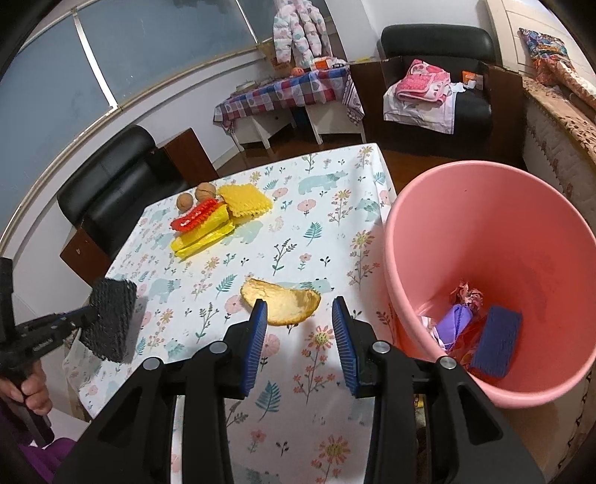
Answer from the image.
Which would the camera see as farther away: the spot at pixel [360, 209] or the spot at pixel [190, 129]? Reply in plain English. The farther one is the spot at pixel [190, 129].
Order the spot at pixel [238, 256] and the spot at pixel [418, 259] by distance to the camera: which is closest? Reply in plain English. The closer one is the spot at pixel [418, 259].
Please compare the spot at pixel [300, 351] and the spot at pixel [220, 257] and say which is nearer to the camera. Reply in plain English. The spot at pixel [300, 351] is closest.
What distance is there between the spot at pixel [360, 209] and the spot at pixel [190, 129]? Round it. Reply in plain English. That's roughly 109 cm.
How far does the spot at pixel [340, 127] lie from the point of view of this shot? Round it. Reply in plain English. I'd estimate 135 cm.
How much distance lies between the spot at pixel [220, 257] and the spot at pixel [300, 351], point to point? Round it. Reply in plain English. About 16 cm.
